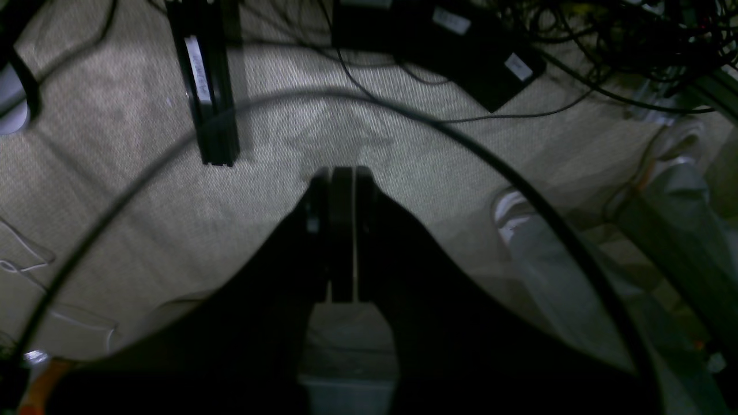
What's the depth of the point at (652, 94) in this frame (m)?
0.637 meters.
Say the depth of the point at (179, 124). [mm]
641 millimeters.
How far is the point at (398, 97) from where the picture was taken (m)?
0.626 meters.
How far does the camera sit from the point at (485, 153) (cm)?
71.4 centimeters.
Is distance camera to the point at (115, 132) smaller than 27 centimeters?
No.
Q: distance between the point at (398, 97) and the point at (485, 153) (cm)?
24.3 centimeters.
